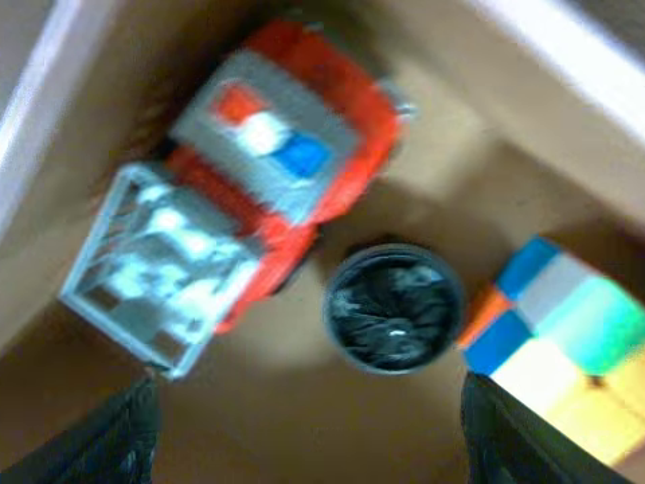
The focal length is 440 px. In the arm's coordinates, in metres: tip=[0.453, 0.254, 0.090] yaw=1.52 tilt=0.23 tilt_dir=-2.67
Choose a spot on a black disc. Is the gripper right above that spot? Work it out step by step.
Black disc: pixel (391, 308)
Where the gripper would land: (326, 268)
Gap right in the image ≈ 0.028 m
Gap up in the image ≈ -0.011 m
Image right, in the arm's axes = (cos(yaw), sin(yaw)) = (cos(1.52), sin(1.52)) = (0.051, 0.999)
Image up, in the arm's axes = (-sin(yaw), cos(yaw)) = (-0.999, 0.051)
Move = gap right × image right + gap up × image up = 0.028 × (0.051, 0.999) + (-0.011) × (-0.999, 0.051) = (0.012, 0.027) m
New position = tip + move = (0.453, 0.254) + (0.012, 0.027) = (0.465, 0.281) m
Distance to move = √(0.012² + 0.027²) = 0.030 m
Lined up (within 0.02 m)? 0.030 ≥ 0.02, so no
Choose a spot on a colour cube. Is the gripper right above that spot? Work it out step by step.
Colour cube: pixel (571, 351)
Where the gripper would land: (326, 268)
Gap right in the image ≈ 0.080 m
Gap up in the image ≈ -0.008 m
Image right, in the arm's axes = (cos(yaw), sin(yaw)) = (cos(1.52), sin(1.52)) = (0.051, 0.999)
Image up, in the arm's axes = (-sin(yaw), cos(yaw)) = (-0.999, 0.051)
Move = gap right × image right + gap up × image up = 0.080 × (0.051, 0.999) + (-0.008) × (-0.999, 0.051) = (0.012, 0.080) m
New position = tip + move = (0.453, 0.254) + (0.012, 0.080) = (0.465, 0.334) m
Distance to move = √(0.012² + 0.080²) = 0.081 m
Lined up (within 0.02 m)? 0.081 ≥ 0.02, so no
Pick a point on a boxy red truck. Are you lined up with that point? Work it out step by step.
Boxy red truck: pixel (249, 202)
Where the gripper would land: (326, 268)
Gap right in the image ≈ -0.017 m
Gap up in the image ≈ 0.039 m
Image right, in the arm's axes = (cos(yaw), sin(yaw)) = (cos(1.52), sin(1.52)) = (0.051, 0.999)
Image up, in the arm's axes = (-sin(yaw), cos(yaw)) = (-0.999, 0.051)
Move = gap right × image right + gap up × image up = -0.017 × (0.051, 0.999) + 0.039 × (-0.999, 0.051) = (-0.040, -0.015) m
New position = tip + move = (0.453, 0.254) + (-0.040, -0.015) = (0.413, 0.239) m
Distance to move = √((-0.040)² + (-0.015)²) = 0.043 m
Lined up (within 0.02 m)? 0.043 ≥ 0.02, so no
